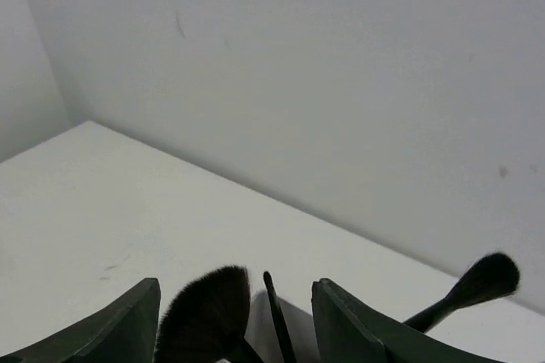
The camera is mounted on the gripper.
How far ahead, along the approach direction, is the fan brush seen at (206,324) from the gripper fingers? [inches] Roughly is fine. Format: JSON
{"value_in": 1}

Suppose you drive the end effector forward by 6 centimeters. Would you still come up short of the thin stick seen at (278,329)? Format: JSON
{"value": false}

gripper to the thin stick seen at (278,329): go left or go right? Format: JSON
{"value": "right"}

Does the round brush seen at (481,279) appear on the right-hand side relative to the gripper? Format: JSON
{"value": true}

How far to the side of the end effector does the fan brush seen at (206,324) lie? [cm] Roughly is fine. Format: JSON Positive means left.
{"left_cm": 2}

